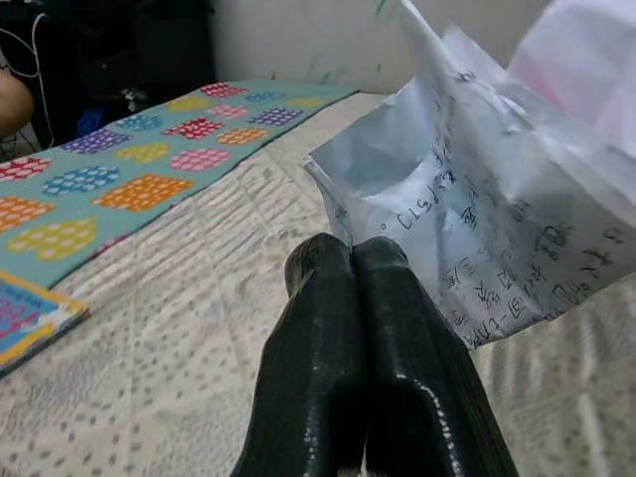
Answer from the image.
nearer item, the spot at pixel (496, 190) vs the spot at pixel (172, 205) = the spot at pixel (496, 190)
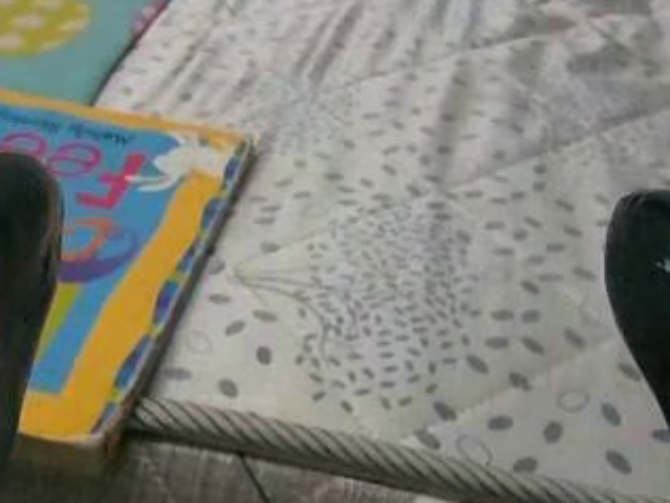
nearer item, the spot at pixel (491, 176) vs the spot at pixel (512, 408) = the spot at pixel (512, 408)
